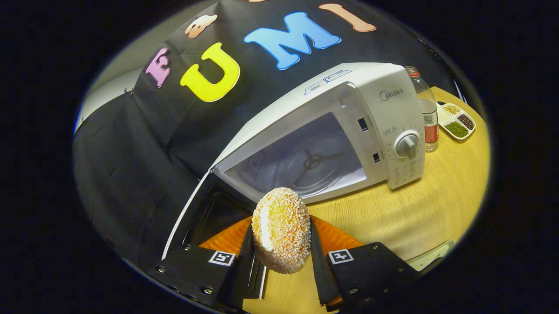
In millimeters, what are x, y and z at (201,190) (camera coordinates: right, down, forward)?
(-159, 70, 243)

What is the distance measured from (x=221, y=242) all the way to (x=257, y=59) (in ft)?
2.173

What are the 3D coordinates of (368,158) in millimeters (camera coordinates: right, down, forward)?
(151, -2, 205)

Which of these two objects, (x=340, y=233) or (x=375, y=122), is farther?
(x=375, y=122)

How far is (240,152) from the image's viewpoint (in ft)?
0.800

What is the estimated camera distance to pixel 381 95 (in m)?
0.106

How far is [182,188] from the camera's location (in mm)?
753

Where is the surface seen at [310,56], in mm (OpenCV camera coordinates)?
(120, -476, 404)

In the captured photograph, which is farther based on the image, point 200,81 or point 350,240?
point 200,81

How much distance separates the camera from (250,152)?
239mm

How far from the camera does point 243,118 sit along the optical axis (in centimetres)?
62.4

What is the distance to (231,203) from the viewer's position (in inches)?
11.27

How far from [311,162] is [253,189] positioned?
0.175 m

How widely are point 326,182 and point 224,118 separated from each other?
0.583 meters

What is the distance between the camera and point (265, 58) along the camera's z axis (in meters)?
0.435

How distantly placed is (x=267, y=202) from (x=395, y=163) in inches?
7.78

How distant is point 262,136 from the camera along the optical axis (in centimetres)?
20.8

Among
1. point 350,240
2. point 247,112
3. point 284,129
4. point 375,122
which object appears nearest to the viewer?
point 350,240

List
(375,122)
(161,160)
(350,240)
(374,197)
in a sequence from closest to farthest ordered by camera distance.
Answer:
1. (350,240)
2. (375,122)
3. (374,197)
4. (161,160)

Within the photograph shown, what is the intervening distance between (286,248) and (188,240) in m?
0.190

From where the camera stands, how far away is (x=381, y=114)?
0.121m

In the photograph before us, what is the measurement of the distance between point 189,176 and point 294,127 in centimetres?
83.4

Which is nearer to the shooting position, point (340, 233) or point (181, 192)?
point (340, 233)
